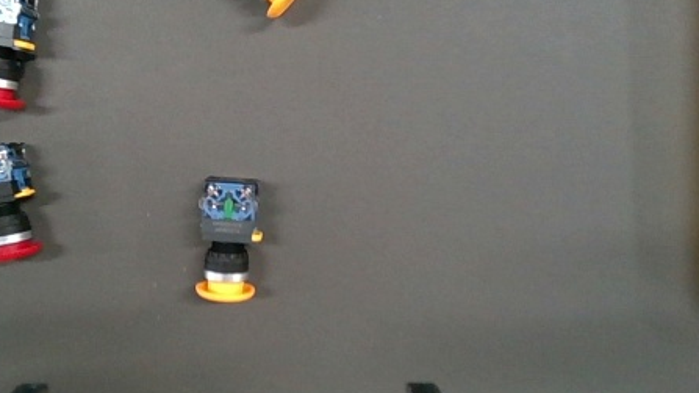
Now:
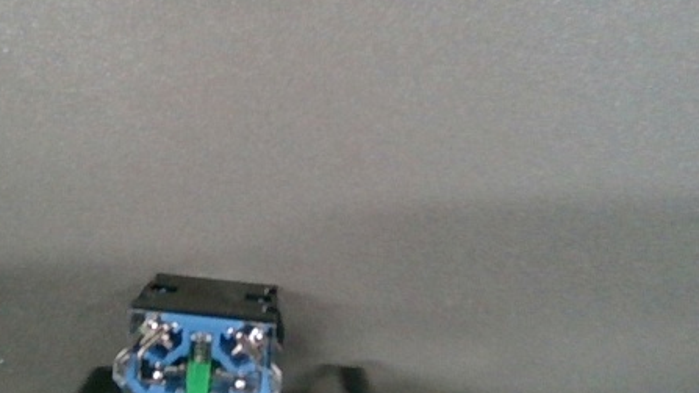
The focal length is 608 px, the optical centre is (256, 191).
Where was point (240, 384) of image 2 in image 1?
[243, 208]
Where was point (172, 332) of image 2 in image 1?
[218, 190]
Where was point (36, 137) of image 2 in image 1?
[162, 123]
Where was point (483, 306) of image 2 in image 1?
[336, 184]
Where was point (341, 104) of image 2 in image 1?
[278, 107]
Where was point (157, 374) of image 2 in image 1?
[213, 206]
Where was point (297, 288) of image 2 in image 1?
[264, 179]
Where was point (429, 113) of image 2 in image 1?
[311, 110]
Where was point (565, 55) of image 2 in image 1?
[360, 87]
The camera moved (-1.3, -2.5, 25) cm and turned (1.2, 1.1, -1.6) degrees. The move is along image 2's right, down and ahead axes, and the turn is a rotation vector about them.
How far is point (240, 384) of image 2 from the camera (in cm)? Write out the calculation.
Same point in image 1: (243, 208)
Lens distortion: small
With the camera's turn undone = (243, 208) rotated by (-1.2, -1.1, 1.6) degrees = (231, 220)
Parallax in y = 220 - 384 = -164 px
Pixels from centre = 220 - 191 = 29 px
Depth = (focal length * move down - pixels from centre * move ahead) / parallax = (608 * (-2.5) - 29 * 25) / (-164) = (-1520 - 725) / (-164) = -2245 / (-164) = 13.7 cm
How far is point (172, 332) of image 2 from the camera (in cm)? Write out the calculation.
Same point in image 1: (218, 190)
Lens distortion: small
With the camera's turn undone = (218, 190) rotated by (-1.2, -1.1, 1.6) degrees = (206, 202)
Parallax in y = 202 - 332 = -130 px
Pixels from centre = 202 - 191 = 11 px
Depth = (focal length * move down - pixels from centre * move ahead) / parallax = (608 * (-2.5) - 11 * 25) / (-130) = (-1520 - 275) / (-130) = -1795 / (-130) = 13.8 cm
